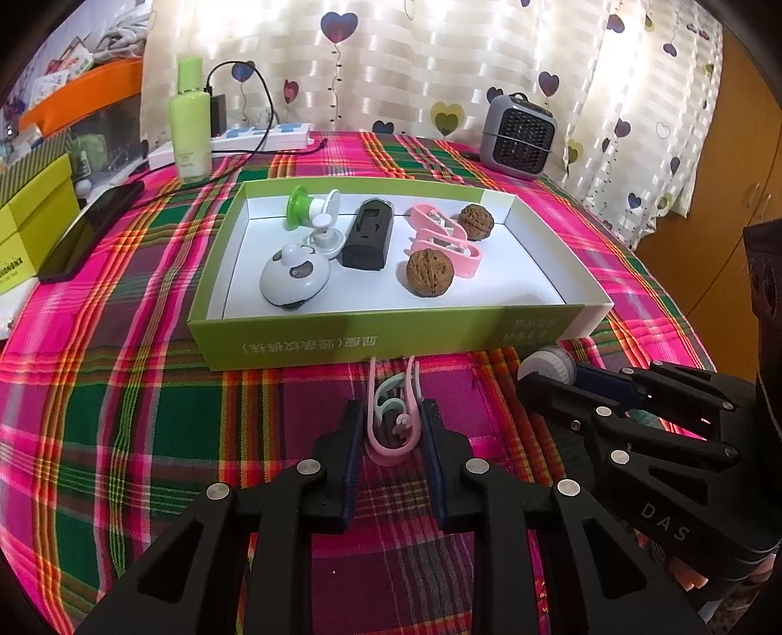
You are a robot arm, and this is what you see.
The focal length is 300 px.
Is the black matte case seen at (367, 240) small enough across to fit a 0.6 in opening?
no
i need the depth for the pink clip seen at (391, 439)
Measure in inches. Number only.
4.7
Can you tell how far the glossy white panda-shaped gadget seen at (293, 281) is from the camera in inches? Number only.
5.8
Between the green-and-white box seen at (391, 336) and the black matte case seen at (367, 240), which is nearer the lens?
green-and-white box
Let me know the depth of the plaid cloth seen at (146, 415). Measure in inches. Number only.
4.1
